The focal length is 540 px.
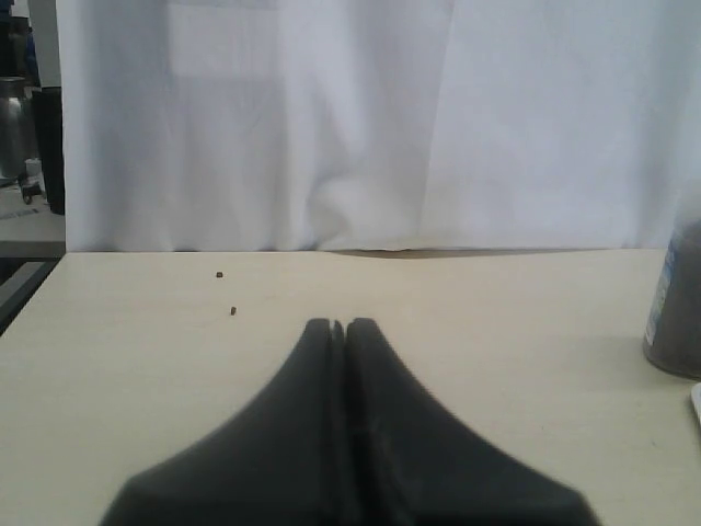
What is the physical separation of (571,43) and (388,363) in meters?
0.60

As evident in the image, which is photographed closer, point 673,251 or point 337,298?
point 673,251

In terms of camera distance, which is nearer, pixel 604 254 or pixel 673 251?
pixel 673 251

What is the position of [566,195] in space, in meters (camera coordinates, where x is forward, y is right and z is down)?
(0.672, 0.271, -0.053)

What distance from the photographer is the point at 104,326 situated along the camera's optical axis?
0.46 metres

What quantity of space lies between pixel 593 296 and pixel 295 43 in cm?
41.4

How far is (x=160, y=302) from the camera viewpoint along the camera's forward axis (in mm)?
504

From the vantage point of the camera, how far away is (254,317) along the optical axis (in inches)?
19.45

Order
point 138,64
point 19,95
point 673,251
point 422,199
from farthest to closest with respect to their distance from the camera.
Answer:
point 19,95 → point 422,199 → point 138,64 → point 673,251

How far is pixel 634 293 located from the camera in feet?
2.00

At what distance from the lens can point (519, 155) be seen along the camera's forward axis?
635mm

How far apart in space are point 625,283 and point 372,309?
1.045 ft

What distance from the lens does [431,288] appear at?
1.892 ft

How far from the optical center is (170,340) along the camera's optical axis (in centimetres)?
45.1

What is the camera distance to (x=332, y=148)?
58.6 cm

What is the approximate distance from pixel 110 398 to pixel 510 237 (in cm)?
48.9

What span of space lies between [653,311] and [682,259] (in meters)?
0.06

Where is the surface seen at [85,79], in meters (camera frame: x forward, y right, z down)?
(0.519, -0.250, -0.151)

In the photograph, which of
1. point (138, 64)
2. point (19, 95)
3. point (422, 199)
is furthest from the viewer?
point (19, 95)

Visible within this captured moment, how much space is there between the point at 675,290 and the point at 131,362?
43.9cm

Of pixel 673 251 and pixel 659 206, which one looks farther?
pixel 659 206

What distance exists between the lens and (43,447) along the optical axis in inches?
13.24

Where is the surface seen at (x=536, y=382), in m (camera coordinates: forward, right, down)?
(0.439, 0.152, 0.117)
